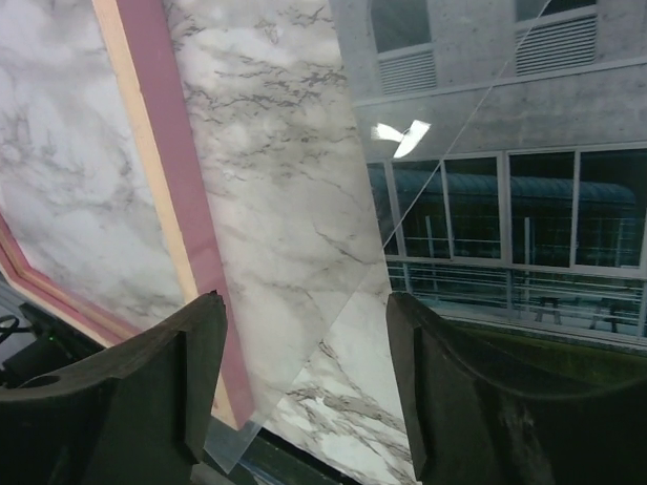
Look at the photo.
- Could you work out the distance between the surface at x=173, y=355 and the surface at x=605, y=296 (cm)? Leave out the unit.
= 12.2
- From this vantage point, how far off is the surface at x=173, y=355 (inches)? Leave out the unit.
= 3.7
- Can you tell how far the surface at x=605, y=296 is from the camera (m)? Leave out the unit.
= 0.121
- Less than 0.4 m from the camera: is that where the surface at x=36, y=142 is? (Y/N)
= Y
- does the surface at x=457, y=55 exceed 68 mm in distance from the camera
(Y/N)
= Y
